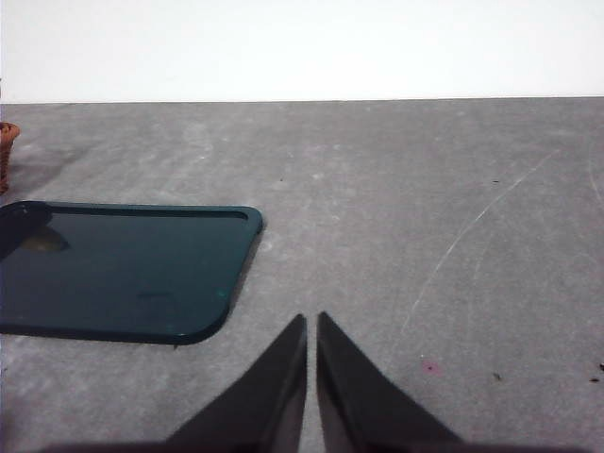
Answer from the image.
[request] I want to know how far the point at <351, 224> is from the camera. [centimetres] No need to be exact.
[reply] 39 centimetres
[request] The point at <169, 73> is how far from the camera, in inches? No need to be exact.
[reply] 28 inches
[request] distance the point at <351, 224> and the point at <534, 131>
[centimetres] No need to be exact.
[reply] 32 centimetres
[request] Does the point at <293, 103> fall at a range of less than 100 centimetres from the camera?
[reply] yes
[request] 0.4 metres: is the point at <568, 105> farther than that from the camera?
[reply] yes
